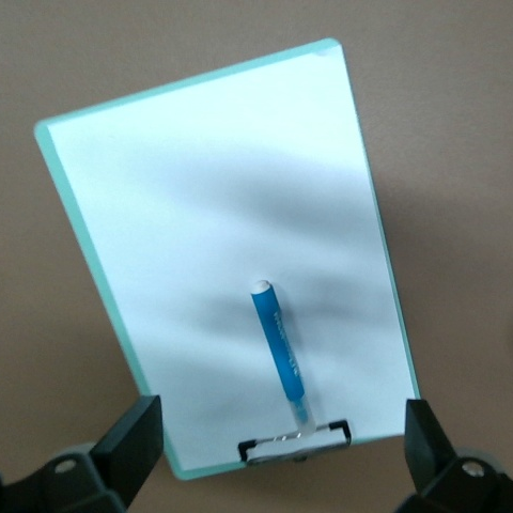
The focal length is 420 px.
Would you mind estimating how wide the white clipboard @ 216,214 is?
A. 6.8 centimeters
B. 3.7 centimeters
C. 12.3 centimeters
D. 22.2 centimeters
D
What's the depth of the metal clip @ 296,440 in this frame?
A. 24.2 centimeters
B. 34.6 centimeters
B
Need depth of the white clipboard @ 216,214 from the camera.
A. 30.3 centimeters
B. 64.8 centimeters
A
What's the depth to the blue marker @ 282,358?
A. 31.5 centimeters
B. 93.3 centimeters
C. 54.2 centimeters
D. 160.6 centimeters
A
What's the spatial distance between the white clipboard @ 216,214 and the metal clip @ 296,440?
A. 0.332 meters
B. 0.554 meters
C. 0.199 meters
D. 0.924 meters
C
